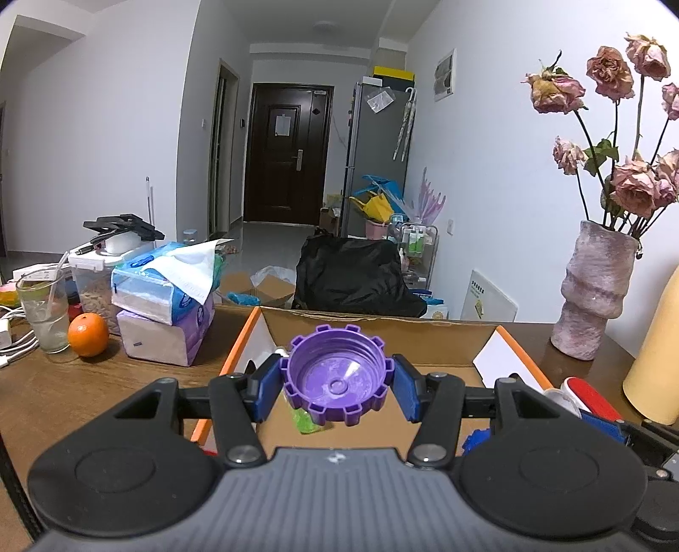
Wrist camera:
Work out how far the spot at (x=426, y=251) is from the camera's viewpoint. 76.9 in from the camera.
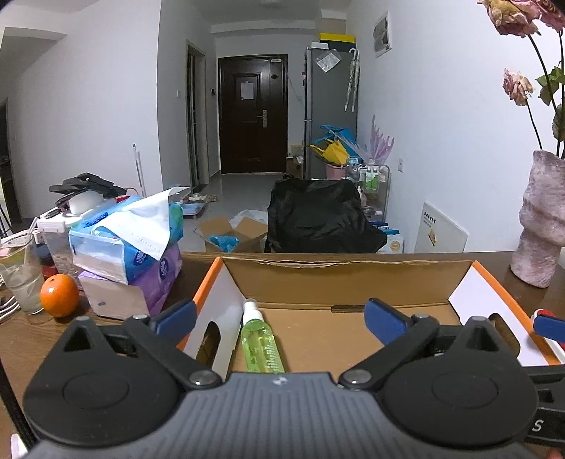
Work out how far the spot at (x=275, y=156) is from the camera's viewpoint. 175.5 in from the camera.
